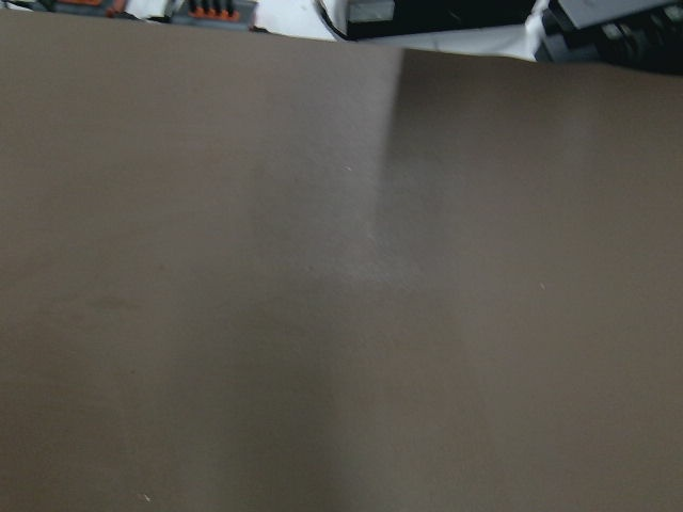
<question>The point at x=68, y=400 — depth? Reply in plain English.</question>
<answer>About 414 mm.</answer>
<question>Let me know the depth of the point at x=44, y=180. Reply in plain English.</question>
<answer>The depth is 465 mm.</answer>
<question>If I'm looking through this camera, how far away is the point at x=597, y=197? Reply in plain English.</question>
<answer>457 mm, roughly.</answer>
<question>How far back from the lens is the point at x=443, y=475? Reply in plain English.</question>
<answer>About 397 mm from the camera.</answer>
<question>So how far away from us is the point at x=181, y=469 in this picture? Reply in plain English.</question>
<answer>It's roughly 399 mm from the lens.</answer>
<question>From where this photo was taken, how far away is the point at x=506, y=310? Reply in plain English.</question>
<answer>Roughly 431 mm from the viewpoint.</answer>
<question>what is distance of the point at x=83, y=469 to the camera
Reply in plain English.</question>
<answer>Estimated at 399 mm.</answer>
